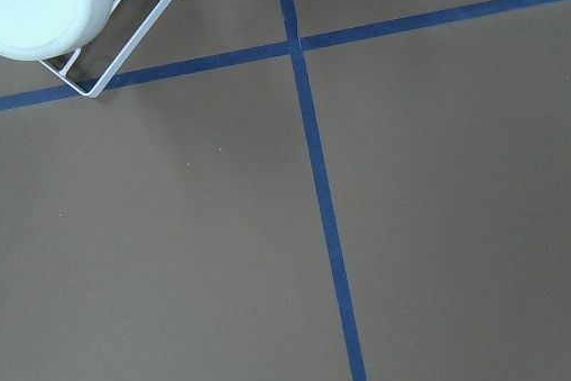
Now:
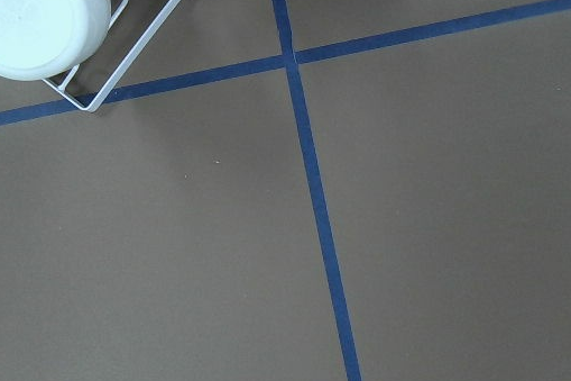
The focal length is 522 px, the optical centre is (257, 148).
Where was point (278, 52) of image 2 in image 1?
[283, 38]
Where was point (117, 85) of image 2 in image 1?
[119, 71]
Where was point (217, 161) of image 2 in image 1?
[220, 148]
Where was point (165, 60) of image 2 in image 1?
[168, 45]
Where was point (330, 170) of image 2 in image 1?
[335, 158]
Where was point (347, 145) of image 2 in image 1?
[352, 133]
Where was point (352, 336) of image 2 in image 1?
[356, 326]
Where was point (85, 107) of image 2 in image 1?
[87, 92]
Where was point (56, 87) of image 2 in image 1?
[57, 71]
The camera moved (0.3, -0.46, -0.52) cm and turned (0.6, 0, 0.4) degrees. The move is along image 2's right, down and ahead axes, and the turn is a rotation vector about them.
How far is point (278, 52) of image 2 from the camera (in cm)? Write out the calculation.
In image 1: (283, 38)
Lens distortion: small
With the camera's turn undone = (283, 38) rotated by (-0.6, 0, -0.4) degrees = (282, 44)
Parallax in y = 44 − 52 = -8 px, too small to triangulate
Depth ≈ 38.2 cm
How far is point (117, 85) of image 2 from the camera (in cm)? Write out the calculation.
In image 1: (119, 71)
Lens distortion: small
With the camera's turn undone = (119, 71) rotated by (-0.6, 0, -0.4) degrees = (119, 78)
Parallax in y = 78 − 85 = -7 px, too small to triangulate
Depth ≈ 38.6 cm
